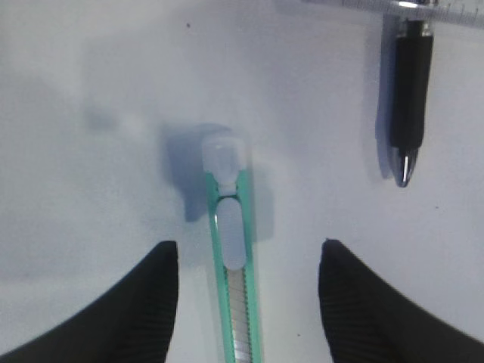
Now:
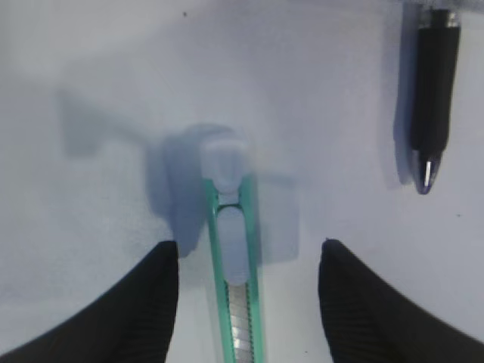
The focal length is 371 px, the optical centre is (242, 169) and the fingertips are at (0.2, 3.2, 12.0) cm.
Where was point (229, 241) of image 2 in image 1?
[228, 229]
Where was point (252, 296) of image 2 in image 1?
[249, 280]
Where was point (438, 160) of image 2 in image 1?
[414, 157]
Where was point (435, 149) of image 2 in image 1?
[412, 147]
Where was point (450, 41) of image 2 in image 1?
[424, 49]
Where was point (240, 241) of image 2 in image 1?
[237, 229]
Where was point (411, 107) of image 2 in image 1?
[391, 109]
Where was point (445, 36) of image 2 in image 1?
[419, 45]
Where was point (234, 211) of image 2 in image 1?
[231, 202]
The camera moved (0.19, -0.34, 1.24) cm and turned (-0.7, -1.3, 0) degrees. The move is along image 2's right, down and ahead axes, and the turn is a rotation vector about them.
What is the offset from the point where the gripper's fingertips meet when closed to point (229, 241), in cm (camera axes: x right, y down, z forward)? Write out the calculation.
Same point in image 1: (228, 229)
Lens distortion: small
With the camera's turn undone = (228, 229) rotated by (0.7, 1.3, 0) degrees = (236, 224)
Parallax in y = 224 - 241 = -17 px
Pixels from centre = 224 - 169 = 55 px
Depth = (focal length × move down - pixels from centre × move ahead) / parallax = (371 × (-0.34) - 55 × 1.24) / (-17) = (-126.14 - 68.2) / (-17) = -194.34 / (-17) = 11.4 cm
Right of the camera = (x - centre x) × depth / focal length = (229 - 242) × 11.4 / 371 = -0.4 cm
Down from the camera = (y - centre y) × depth / focal length = (241 - 169) × 11.4 / 371 = 2.2 cm
From the fingertips = (right, down, depth) - fingertips = (-0.4, 2.2, 11.4) - (0.2, 3.2, 12.0) = (-0.6, -1.0, -0.6) cm
Between the fingers? maybe
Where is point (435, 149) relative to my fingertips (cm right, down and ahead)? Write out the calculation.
Same point in image 1: (412, 147)
Lens distortion: small
With the camera's turn undone = (412, 147) rotated by (0.7, 1.3, 0) degrees = (422, 142)
Parallax in x = 422 - 435 = -13 px
Pixels from centre = 422 - 242 = 180 px
Depth = (focal length × move right - pixels from centre × move ahead) / parallax = (371 × 0.19 - 180 × 1.24) / (-13) = (70.49 - 223.2) / (-13) = -152.71 / (-13) = 11.7 cm
Right of the camera = (x - centre x) × depth / focal length = (435 - 242) × 11.7 / 371 = 6.1 cm
Down from the camera = (y - centre y) × depth / focal length = (149 - 169) × 11.7 / 371 = -0.6 cm
From the fingertips = (right, down, depth) - fingertips = (6.1, -0.6, 11.7) - (0.2, 3.2, 12.0) = (5.9, -3.8, -0.3) cm
Between the fingers? no
